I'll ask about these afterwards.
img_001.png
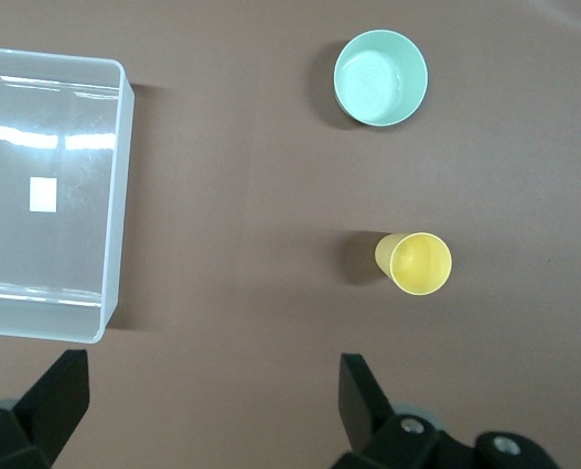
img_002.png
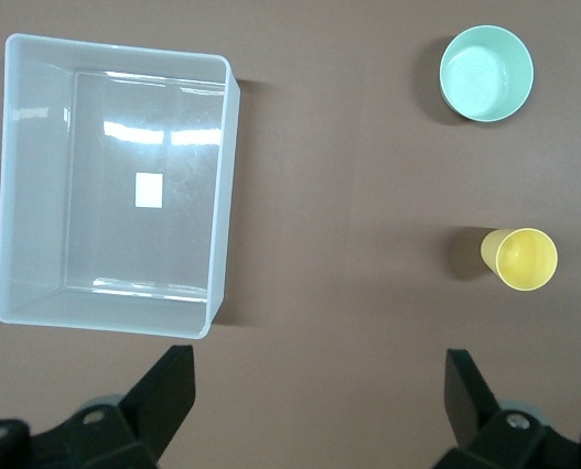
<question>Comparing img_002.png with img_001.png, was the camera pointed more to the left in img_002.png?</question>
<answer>Yes.</answer>
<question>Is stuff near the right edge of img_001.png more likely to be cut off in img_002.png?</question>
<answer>Yes.</answer>
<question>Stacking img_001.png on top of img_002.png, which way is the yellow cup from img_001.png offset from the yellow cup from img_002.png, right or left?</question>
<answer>Left.</answer>
